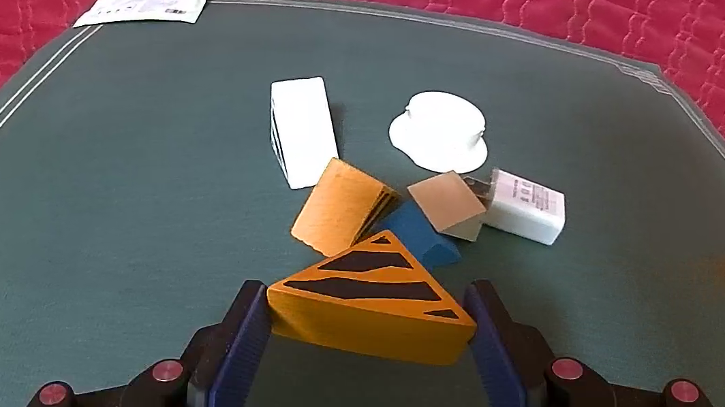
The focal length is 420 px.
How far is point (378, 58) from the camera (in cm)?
36.3
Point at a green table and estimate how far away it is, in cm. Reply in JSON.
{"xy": [96, 218], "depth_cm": 18.6}
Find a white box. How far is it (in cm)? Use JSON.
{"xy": [304, 129], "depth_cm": 22.8}
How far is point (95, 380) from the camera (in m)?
0.126
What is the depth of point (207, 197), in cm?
21.2
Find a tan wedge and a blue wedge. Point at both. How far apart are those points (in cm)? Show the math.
Tan wedge: at (447, 207), depth ~ 19.6 cm
Blue wedge: at (423, 238), depth ~ 19.1 cm
Offset in the image plane ~ 1.8 cm
Depth offset = 19.6 - 19.1 = 0.5 cm
Distance = sqrt(offset in the image plane**2 + depth offset**2) = sqrt(1.8**2 + 0.5**2) = 1.9 cm
